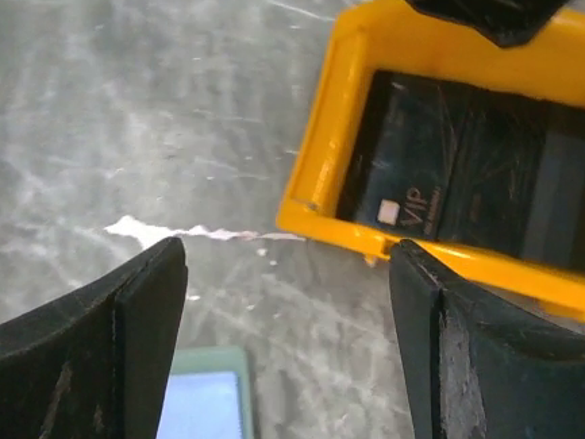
Query: depth from camera for the point at (346, 299)
Give it in inches. No need to be exact. Write numbers in words.
Result: eleven inches
Query: Please tell me the depth of the point at (46, 230) as seen from the camera. Give it in inches. No need to be exact. Write numbers in words.
Result: twelve inches
Query: Give me the depth of the point at (407, 111). Give it in inches. No need to be exact. Write numbers in words.
Result: eleven inches
Query: In this image, is the point at (431, 326) over 5 inches away from the camera?
Result: no
Query: How much distance separates the camera from the point at (119, 292)? Give it in inches. No need to be exact. Write numbers in words.
Result: four inches
Query: I'd like to know the distance between the point at (431, 326) and the point at (407, 164). Give it in inches. No need to be exact. Write numbers in words.
Result: eight inches
Query: how far away is the point at (253, 8) from the camera in this shot
Give it in inches. No need to be exact. Write numbers in words.
Result: twelve inches
